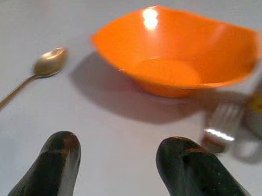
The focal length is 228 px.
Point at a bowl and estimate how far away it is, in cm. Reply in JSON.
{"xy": [176, 48], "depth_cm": 31.8}
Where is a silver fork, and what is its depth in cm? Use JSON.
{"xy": [221, 129], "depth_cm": 22.9}
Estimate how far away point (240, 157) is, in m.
0.208
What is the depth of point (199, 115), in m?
0.245
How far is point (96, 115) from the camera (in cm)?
24.9
